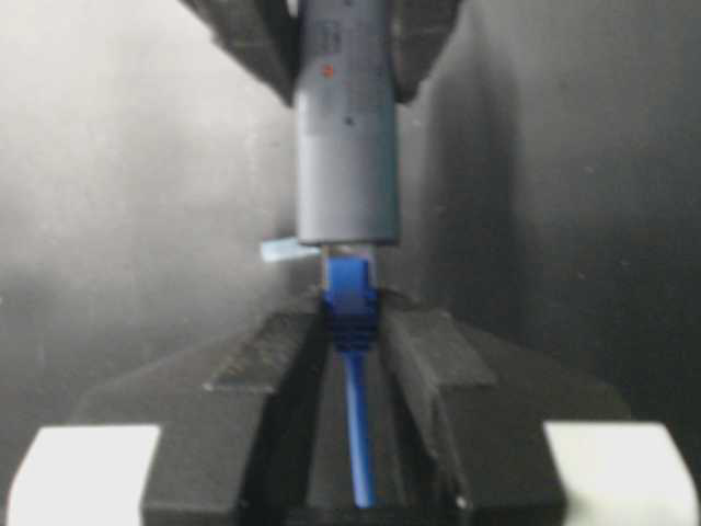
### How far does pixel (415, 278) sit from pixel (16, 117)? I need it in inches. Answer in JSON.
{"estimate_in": 6.2}

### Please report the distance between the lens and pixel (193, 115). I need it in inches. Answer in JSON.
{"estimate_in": 9.9}

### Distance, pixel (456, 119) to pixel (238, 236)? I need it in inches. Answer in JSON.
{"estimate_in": 3.3}

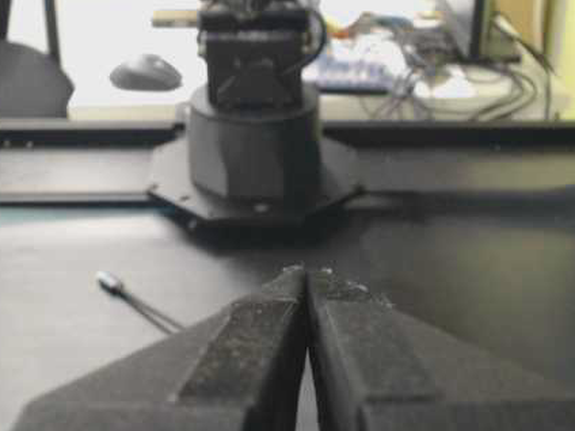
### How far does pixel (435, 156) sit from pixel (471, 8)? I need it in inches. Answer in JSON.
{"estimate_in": 9.9}

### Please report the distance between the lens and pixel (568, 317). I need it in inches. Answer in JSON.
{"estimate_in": 25.4}

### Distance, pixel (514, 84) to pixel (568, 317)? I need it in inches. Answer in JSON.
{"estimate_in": 23.3}

